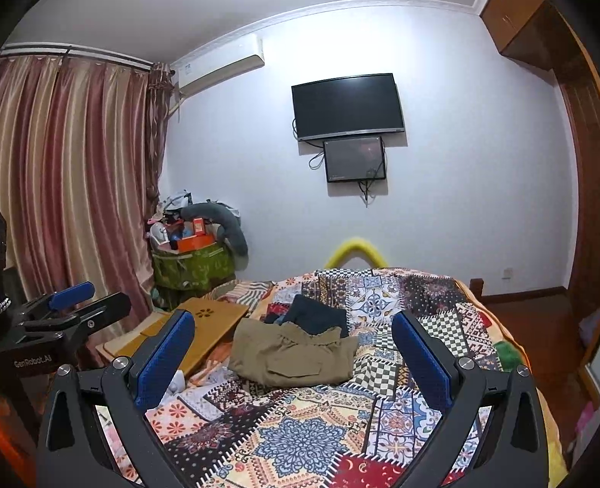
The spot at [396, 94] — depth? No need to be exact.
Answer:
Roughly 124 centimetres.
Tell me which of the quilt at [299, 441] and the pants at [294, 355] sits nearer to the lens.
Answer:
The nearer one is the quilt.
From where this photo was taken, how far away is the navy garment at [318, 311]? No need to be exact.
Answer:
Estimated at 71 centimetres.
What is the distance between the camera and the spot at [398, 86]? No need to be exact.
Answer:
Approximately 126 centimetres.
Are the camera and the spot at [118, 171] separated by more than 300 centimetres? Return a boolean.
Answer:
false
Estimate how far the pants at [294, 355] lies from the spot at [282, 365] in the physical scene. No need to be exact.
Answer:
The distance is about 4 centimetres.
